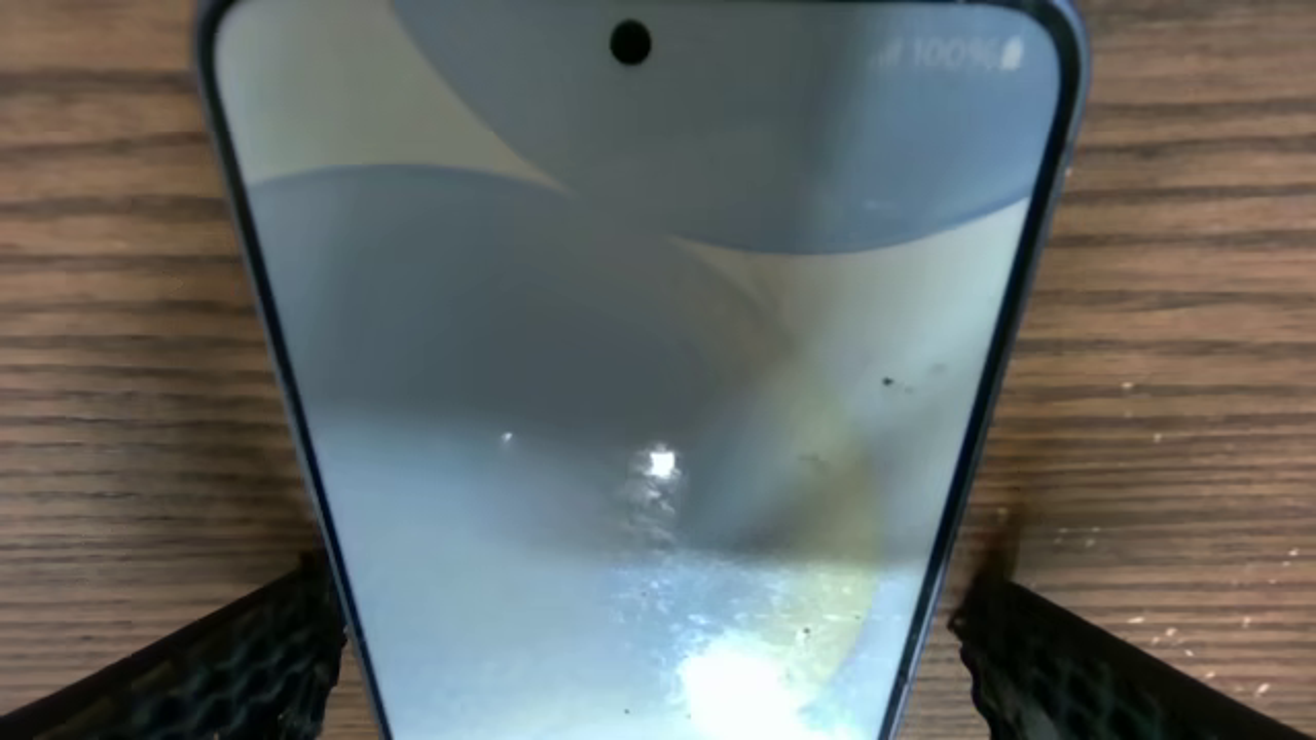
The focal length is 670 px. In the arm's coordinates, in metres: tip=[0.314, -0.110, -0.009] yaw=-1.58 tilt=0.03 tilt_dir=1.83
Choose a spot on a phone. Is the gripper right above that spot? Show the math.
Phone: at (642, 227)
Going straight down, the gripper lands at: (653, 607)
Gap right in the picture ~ -0.001 m
Gap up in the picture ~ 0.056 m
Picture right, in the arm's axes = (cos(yaw), sin(yaw)) = (cos(-1.58), sin(-1.58)) = (-0.009, -1.000)
Picture up, in the arm's axes = (-sin(yaw), cos(yaw)) = (1.000, -0.009)
Move = gap right * picture right + gap up * picture up = -0.001 * (-0.009, -1.000) + 0.056 * (1.000, -0.009) = (0.056, 0.000) m
Goal = tip + move = (0.314, -0.110) + (0.056, 0.000) = (0.370, -0.110) m
Length of the move = sqrt(0.056**2 + 0.000**2) = 0.056 m
Lined up (within 0.02 m)? 0.056 >= 0.02, so no
